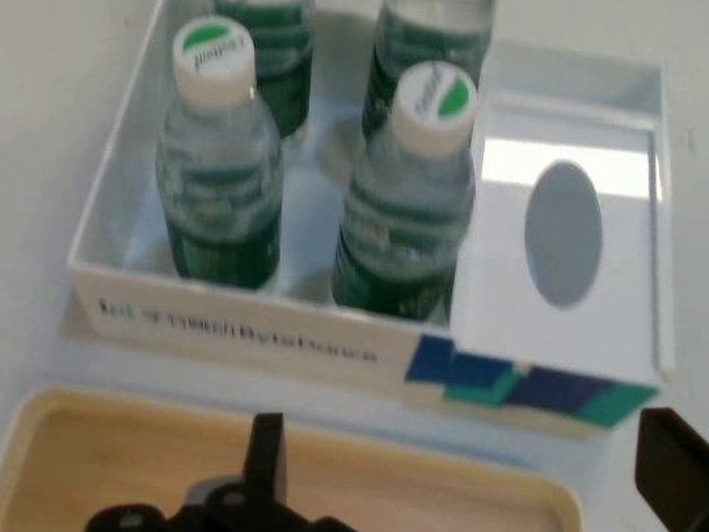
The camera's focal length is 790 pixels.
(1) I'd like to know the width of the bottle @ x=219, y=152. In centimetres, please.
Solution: ~5 centimetres.
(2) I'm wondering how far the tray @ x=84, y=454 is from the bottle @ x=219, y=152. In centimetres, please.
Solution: ~19 centimetres.
